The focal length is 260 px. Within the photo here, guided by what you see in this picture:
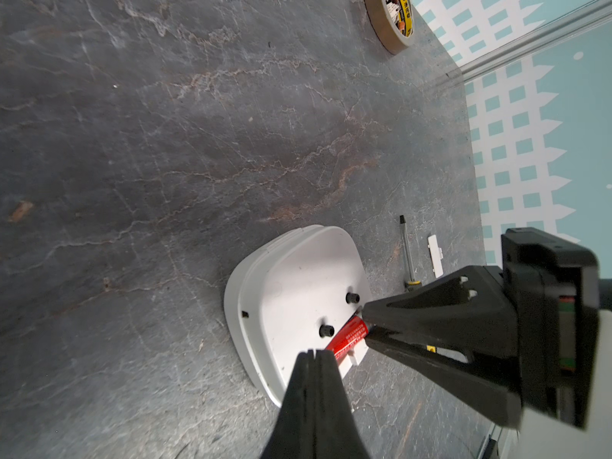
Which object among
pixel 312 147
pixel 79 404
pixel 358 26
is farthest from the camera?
pixel 358 26

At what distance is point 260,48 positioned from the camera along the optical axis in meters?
0.185

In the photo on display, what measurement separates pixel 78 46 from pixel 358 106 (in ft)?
0.741

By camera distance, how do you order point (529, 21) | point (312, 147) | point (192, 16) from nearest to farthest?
point (192, 16)
point (312, 147)
point (529, 21)

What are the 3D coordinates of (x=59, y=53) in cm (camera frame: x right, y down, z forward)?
(-10.6, -7.1, 11.0)

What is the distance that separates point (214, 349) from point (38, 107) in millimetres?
130

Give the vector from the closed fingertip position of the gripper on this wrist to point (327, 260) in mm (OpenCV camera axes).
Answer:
(12, -29, 74)

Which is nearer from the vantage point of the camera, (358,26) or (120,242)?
(120,242)

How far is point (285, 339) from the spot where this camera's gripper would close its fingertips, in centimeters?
5.0

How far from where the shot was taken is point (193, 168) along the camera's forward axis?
14.5 centimetres

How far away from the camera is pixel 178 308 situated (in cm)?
13.4

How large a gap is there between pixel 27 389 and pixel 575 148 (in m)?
0.828

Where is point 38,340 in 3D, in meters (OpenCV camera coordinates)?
(-0.102, 0.040, 0.100)

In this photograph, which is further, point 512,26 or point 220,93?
point 512,26

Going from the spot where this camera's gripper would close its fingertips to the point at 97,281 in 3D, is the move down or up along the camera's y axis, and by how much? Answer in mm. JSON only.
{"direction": "up", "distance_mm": 27}

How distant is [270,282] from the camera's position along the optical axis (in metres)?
0.141

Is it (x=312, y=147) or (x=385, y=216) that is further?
(x=385, y=216)

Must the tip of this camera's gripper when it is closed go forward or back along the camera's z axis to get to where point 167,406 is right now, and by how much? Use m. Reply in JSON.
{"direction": "forward", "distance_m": 0.031}

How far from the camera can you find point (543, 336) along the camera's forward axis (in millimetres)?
116

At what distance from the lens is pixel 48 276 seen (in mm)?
104

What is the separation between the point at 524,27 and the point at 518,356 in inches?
28.86

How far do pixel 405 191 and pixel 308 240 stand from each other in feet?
0.704

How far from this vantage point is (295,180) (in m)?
0.198

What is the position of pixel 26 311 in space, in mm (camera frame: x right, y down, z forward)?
(-105, 29, 99)

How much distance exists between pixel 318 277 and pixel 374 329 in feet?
0.188

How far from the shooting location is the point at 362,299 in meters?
0.193

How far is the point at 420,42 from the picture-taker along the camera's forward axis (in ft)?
1.382
